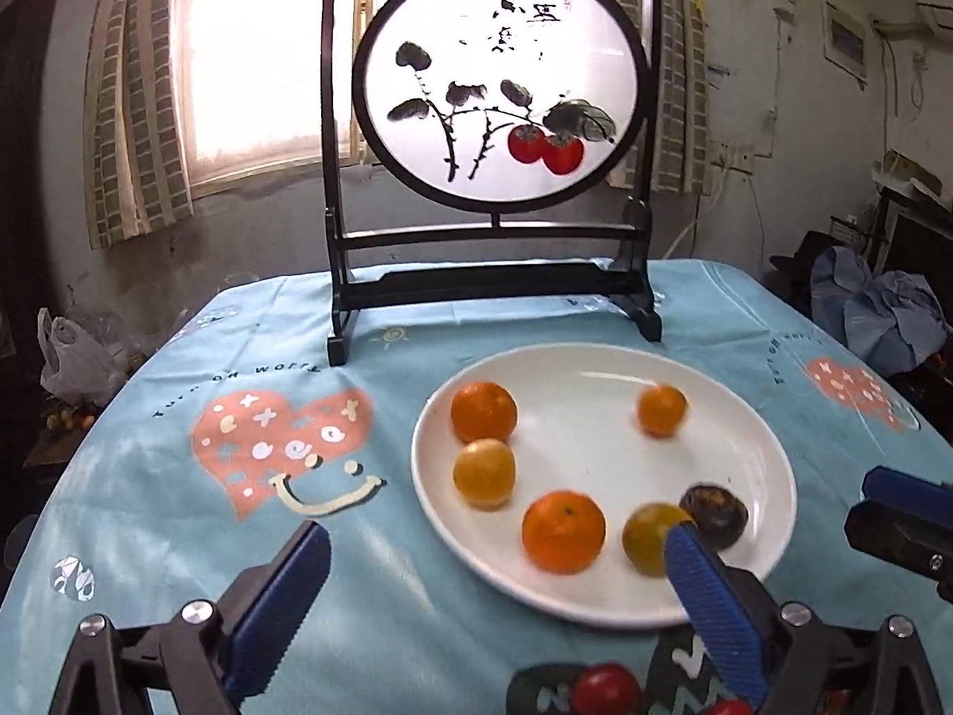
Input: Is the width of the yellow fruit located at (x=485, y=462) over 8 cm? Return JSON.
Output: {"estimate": false}
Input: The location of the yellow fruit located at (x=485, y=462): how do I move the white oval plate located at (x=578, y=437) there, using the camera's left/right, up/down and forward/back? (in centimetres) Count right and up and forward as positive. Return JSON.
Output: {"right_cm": -6.7, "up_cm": -0.9, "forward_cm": -6.6}
